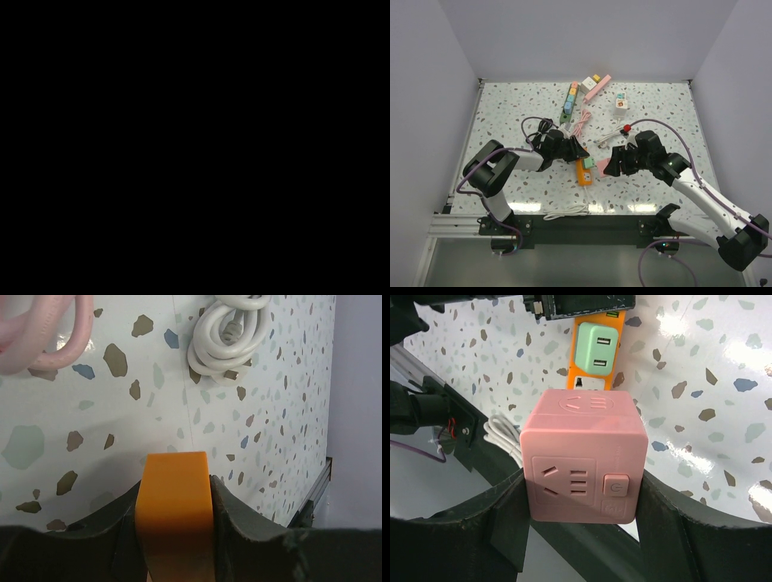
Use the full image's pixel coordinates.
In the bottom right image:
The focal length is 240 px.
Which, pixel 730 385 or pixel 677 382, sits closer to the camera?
pixel 730 385

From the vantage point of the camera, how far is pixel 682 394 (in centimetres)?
25.2

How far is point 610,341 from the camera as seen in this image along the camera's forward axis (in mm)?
200

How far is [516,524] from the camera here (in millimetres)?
107

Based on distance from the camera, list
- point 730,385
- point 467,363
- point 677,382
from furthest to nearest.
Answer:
point 467,363
point 677,382
point 730,385

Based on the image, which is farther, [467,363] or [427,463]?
[427,463]

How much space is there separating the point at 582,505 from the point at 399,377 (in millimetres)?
691

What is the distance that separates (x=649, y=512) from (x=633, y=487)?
0.015m

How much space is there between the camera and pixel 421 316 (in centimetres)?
50.3

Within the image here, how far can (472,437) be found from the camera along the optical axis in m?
0.452

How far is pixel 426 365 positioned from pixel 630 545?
1.843ft

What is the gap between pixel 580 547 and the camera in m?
0.354

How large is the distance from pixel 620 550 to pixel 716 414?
212 millimetres

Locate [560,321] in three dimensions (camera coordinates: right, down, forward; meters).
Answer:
(-0.035, -0.165, 0.320)

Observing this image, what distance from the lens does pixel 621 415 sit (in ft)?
0.380

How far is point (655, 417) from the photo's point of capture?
271mm

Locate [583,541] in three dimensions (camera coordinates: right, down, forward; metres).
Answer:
(-0.003, 0.147, 0.348)
